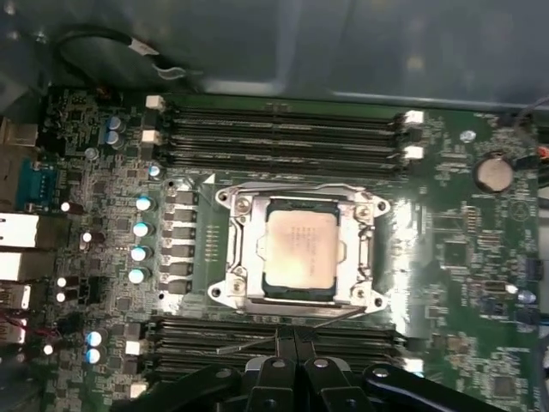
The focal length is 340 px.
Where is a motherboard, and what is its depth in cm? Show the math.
Pixel: (229, 218)
Opposite edges: (56, 250), (536, 250)
Size in the image = 536 − 56 = 480 px
Physical size ≈ 28.9 cm
Distance from the camera = focal length × physical size / size in the image = 340 × 28.9 / 480 = 20.5 cm
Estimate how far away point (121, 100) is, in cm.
21.2
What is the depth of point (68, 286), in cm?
19.1
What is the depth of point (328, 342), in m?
0.194
